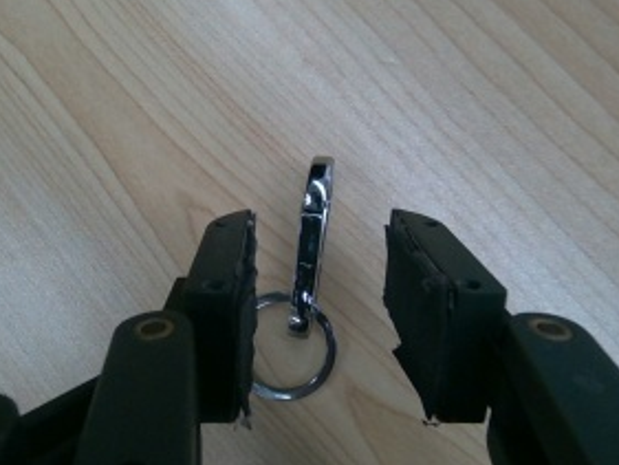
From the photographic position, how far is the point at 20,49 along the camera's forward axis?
14.7 centimetres

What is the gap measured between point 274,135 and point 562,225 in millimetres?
87

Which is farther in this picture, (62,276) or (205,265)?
(62,276)

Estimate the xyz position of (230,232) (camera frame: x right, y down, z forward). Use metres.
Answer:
(-0.015, 0.000, 0.092)

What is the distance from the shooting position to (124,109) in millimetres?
145

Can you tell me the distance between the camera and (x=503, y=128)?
14.3 cm

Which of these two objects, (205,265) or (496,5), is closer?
(205,265)

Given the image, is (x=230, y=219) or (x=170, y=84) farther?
(x=170, y=84)

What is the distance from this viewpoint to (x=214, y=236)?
9.1 centimetres

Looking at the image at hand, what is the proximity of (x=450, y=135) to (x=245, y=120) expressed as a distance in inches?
2.40

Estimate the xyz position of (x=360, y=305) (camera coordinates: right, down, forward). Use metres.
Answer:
(0.014, 0.021, 0.138)

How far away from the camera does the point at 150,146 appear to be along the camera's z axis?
14.4 centimetres

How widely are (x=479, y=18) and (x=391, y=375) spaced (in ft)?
0.36

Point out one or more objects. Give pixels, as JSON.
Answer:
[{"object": "keyring clip", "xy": [309, 245]}, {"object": "split ring", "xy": [289, 349]}]

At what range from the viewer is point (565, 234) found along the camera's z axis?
0.14 m

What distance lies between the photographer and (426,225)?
0.10m

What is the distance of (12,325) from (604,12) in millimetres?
201

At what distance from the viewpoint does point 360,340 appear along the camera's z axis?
137mm
